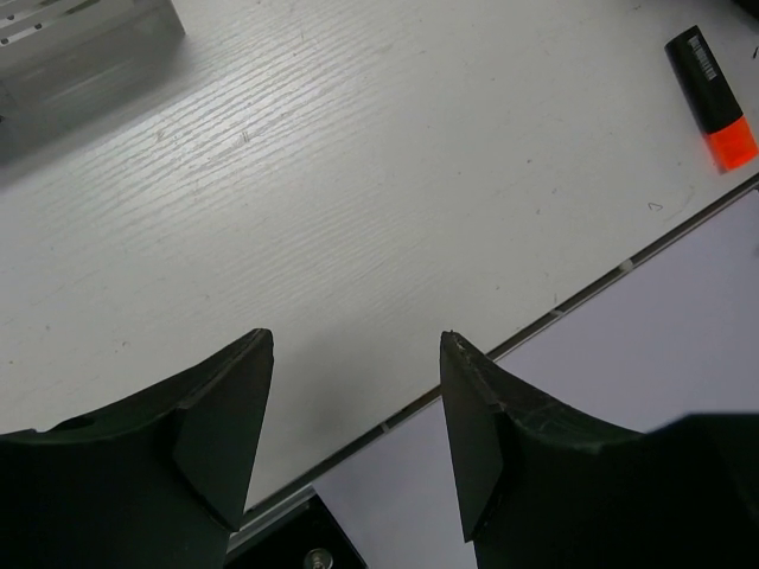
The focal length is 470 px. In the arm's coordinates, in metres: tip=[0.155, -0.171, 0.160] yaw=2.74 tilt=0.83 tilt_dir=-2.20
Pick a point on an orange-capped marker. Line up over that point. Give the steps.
Orange-capped marker: pixel (718, 112)
Spot straight below the gripper: (305, 296)
Error right in the picture ≈ 0.292 m
Error up in the picture ≈ 0.128 m
Picture right, in the arm's axes = (cos(yaw), sin(yaw)) = (cos(2.74), sin(2.74)) = (-0.920, 0.391)
Picture up, in the arm's axes = (-sin(yaw), cos(yaw)) = (-0.391, -0.920)
Move = error right · picture right + error up · picture up = 0.292 · (-0.920, 0.391) + 0.128 · (-0.391, -0.920) = (-0.319, -0.004) m
Goal = tip + move = (0.155, -0.171) + (-0.319, -0.004) = (-0.164, -0.175) m
Length of the move = √((-0.319)² + (-0.004)²) = 0.319 m
Lined up to begin with (within 0.02 m)? 0.319 ≥ 0.02, so no
